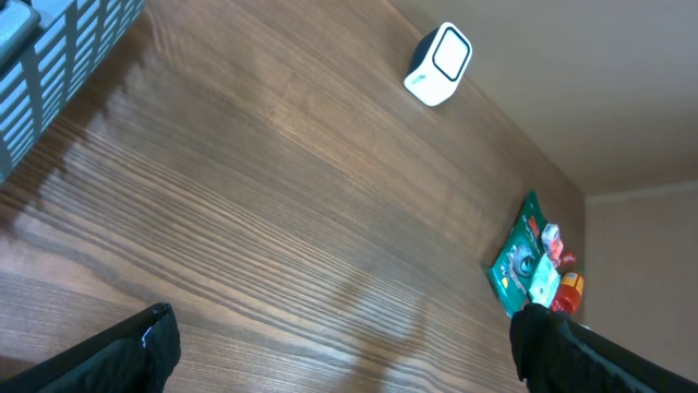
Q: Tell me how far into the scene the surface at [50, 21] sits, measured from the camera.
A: About 17.9 cm.
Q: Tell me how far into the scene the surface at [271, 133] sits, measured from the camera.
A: About 48.9 cm.
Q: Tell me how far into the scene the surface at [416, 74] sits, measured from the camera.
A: About 64.2 cm.
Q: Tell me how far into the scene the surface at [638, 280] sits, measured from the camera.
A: About 89.5 cm.
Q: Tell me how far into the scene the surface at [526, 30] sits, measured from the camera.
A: About 66.7 cm.
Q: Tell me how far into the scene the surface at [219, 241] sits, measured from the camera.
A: About 42.3 cm.
